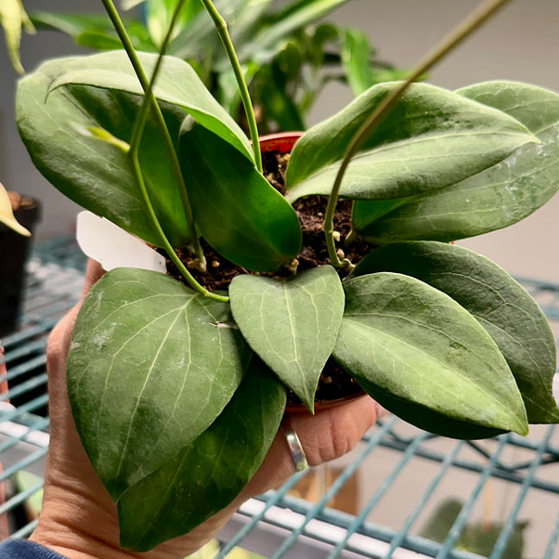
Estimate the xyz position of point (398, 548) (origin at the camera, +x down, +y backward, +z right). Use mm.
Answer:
(197, -488, 88)

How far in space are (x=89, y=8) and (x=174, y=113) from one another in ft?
4.02

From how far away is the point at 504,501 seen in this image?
1137mm

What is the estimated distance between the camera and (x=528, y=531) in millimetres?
1198

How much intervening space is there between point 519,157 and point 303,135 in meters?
0.12

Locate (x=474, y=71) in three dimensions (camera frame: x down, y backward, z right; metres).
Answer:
(-0.36, -1.13, 0.34)

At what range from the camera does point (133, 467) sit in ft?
0.86

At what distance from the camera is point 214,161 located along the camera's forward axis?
12.8 inches

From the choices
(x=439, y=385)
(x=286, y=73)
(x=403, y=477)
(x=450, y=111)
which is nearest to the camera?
(x=439, y=385)

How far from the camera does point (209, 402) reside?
0.28 metres

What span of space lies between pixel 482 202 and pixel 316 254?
0.10 m

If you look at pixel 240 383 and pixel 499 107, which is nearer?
pixel 240 383

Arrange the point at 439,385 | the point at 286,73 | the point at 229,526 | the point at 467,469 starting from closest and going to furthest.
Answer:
the point at 439,385 → the point at 229,526 → the point at 467,469 → the point at 286,73

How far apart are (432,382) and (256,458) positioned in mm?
89

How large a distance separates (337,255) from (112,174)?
0.41 ft

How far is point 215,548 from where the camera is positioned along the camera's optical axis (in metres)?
1.03

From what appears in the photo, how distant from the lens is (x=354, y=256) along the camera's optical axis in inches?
15.1

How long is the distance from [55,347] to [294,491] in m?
0.84

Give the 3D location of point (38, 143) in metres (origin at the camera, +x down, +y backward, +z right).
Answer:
(-0.06, -0.32, -0.11)

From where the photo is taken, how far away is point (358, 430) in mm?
374

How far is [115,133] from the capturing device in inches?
13.6

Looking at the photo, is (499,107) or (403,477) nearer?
(499,107)

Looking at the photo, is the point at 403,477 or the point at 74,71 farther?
the point at 403,477
